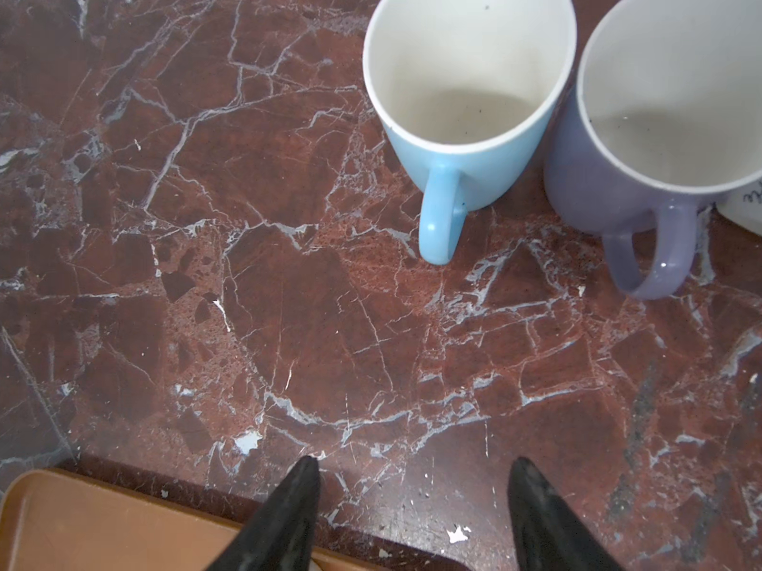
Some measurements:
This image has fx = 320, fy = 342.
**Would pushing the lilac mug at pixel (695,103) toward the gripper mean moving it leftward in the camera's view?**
Yes

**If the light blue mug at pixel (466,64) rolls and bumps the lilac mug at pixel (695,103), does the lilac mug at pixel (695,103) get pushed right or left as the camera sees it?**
Right

